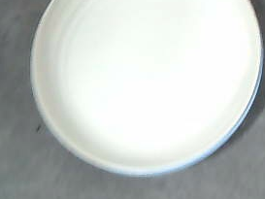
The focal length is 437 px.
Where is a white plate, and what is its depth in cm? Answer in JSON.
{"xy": [147, 57], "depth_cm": 39.6}
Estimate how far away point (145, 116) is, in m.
0.386
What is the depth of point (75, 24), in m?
0.408
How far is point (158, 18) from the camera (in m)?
0.398
